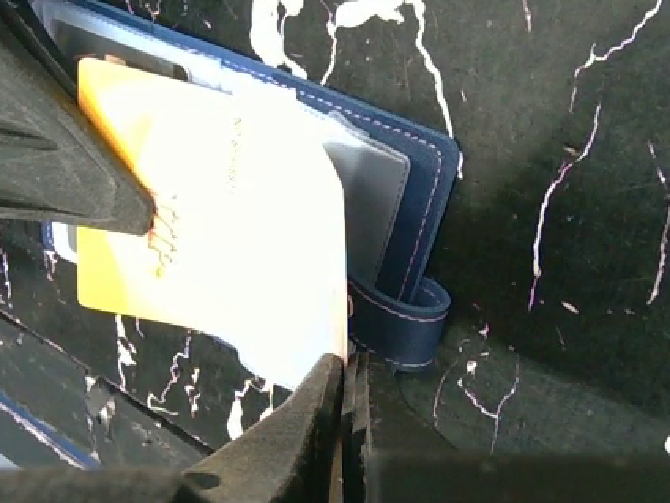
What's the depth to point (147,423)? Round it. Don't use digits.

Twelve inches.

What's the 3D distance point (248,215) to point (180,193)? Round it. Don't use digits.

One inch.

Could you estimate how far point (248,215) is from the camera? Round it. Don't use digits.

Seven inches.

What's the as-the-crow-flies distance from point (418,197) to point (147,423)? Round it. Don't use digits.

Eight inches.

